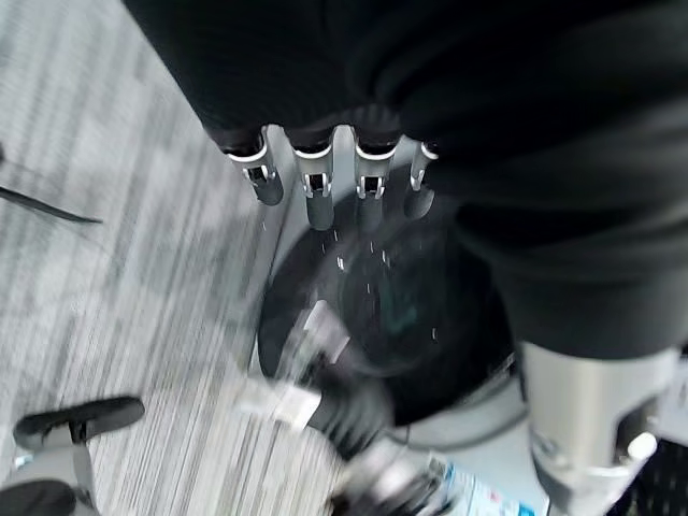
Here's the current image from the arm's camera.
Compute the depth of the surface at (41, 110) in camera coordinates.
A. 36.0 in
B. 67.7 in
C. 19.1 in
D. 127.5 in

C. 19.1 in

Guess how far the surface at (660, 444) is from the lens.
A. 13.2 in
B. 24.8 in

A. 13.2 in

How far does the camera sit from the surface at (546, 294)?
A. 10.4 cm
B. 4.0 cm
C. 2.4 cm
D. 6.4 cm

D. 6.4 cm

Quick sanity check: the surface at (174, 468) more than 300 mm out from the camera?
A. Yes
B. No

A. Yes

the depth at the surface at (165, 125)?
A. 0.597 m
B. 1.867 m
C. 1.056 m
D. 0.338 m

A. 0.597 m

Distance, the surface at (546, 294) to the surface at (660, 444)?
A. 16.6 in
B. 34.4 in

A. 16.6 in

